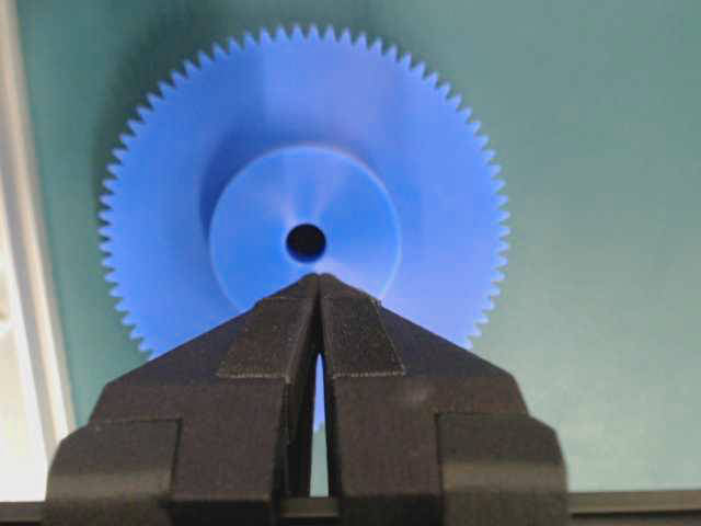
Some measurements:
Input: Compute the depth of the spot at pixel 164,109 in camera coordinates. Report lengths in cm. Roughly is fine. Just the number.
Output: 21
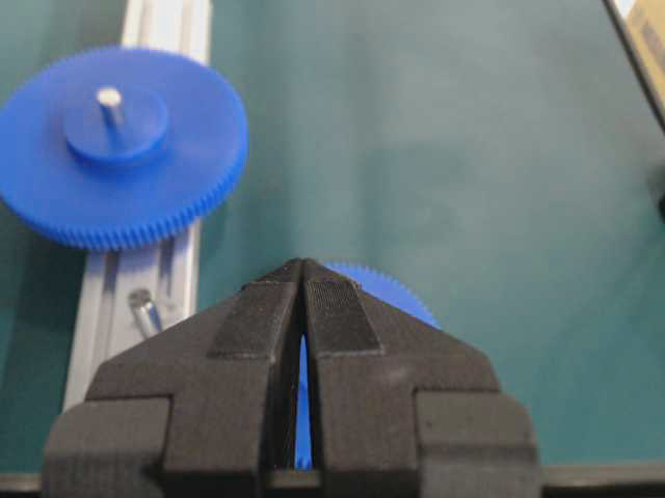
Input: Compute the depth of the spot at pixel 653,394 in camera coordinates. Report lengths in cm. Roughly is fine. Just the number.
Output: 37
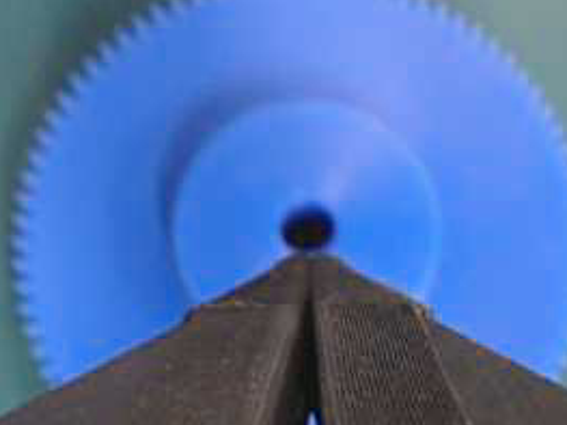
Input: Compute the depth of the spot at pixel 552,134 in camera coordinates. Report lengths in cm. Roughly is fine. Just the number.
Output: 30
